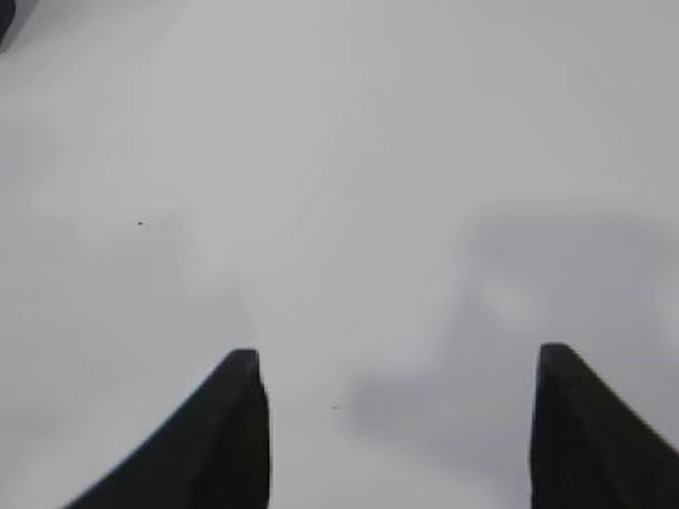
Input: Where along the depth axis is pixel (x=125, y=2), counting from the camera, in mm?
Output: I'd say 490mm.
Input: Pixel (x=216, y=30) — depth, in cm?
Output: Roughly 47.8cm from the viewpoint.
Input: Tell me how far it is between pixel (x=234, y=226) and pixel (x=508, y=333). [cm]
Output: 13.8cm or so.
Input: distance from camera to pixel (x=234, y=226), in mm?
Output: I'd estimate 407mm.
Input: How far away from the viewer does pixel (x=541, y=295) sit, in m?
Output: The camera is 0.384m from pixel (x=541, y=295).
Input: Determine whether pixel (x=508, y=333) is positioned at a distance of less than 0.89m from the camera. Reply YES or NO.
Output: YES
